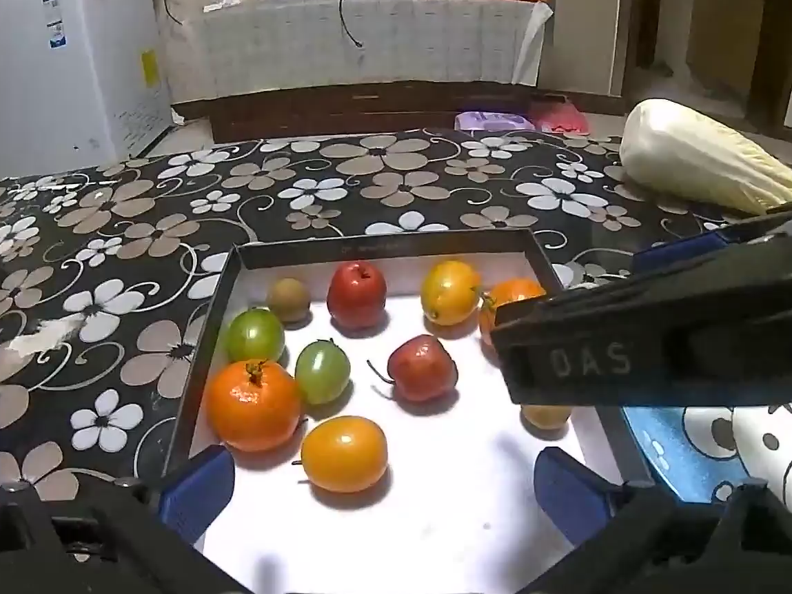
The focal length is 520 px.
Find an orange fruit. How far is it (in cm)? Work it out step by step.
Pixel: (254, 406)
Edge pixels: (205, 412), (300, 399)
Span in pixels = sqrt((300 - 205)**2 + (412 - 399)**2) = 96 px
Actual span ~ 4.2 cm
Depth = focal length * actual span / span in pixels = 520 * 4.2 / 96 = 22.8 cm
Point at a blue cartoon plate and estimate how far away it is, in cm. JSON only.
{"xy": [702, 453], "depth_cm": 20.8}
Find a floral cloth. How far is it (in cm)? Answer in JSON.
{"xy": [112, 256], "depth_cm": 36.8}
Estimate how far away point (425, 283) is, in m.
0.278
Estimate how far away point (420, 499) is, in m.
0.207
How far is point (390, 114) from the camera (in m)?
1.689
